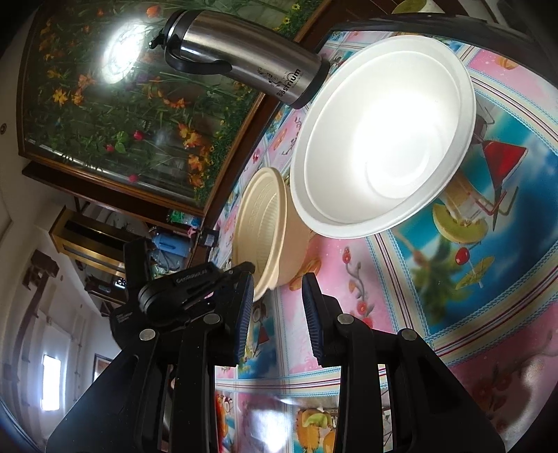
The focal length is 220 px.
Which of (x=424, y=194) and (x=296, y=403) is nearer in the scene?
(x=424, y=194)

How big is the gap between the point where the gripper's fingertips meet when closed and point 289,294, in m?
0.10

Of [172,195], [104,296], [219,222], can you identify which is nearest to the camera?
[219,222]

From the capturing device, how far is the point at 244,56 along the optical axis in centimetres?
27.0

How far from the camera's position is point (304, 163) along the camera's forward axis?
17.2cm

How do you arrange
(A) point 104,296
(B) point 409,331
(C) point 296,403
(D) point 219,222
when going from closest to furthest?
(B) point 409,331 → (C) point 296,403 → (D) point 219,222 → (A) point 104,296

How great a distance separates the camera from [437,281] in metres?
0.09

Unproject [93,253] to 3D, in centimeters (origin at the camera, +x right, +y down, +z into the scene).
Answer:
(-204.6, 29.1, 174.7)

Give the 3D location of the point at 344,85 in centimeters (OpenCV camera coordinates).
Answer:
(5.9, -12.2, 14.9)

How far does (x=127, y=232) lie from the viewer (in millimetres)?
2103

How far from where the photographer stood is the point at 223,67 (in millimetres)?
263

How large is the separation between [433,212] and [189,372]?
0.478ft

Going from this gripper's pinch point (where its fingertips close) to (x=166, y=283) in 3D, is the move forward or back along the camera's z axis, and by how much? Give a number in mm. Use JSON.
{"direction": "forward", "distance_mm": 34}

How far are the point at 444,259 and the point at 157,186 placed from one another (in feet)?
5.67

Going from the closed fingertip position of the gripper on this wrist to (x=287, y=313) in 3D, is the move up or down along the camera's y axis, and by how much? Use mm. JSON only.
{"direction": "down", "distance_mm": 55}

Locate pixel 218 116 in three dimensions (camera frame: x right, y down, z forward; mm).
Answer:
(-349, -674, 1155)

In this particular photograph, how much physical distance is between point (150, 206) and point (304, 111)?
1704mm

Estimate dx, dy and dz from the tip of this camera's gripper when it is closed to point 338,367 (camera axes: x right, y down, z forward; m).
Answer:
(0.046, 0.069, 0.003)

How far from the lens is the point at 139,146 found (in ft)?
3.87

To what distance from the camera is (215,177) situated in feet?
4.64

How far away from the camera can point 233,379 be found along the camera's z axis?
11.01 inches

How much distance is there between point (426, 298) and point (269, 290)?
0.20 metres

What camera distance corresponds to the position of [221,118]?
1.17 m

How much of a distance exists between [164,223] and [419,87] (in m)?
1.86

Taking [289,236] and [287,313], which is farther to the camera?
[287,313]

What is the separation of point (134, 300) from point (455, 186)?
259 mm
